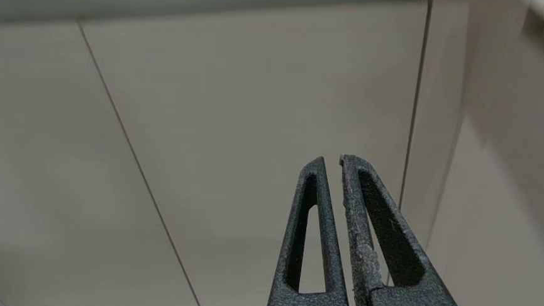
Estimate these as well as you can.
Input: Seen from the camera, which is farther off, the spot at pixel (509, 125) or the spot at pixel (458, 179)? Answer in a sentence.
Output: That would be the spot at pixel (458, 179).
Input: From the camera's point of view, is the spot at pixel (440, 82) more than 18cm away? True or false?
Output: true
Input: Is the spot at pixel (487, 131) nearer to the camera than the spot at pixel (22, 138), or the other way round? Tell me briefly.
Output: The spot at pixel (487, 131), I think.
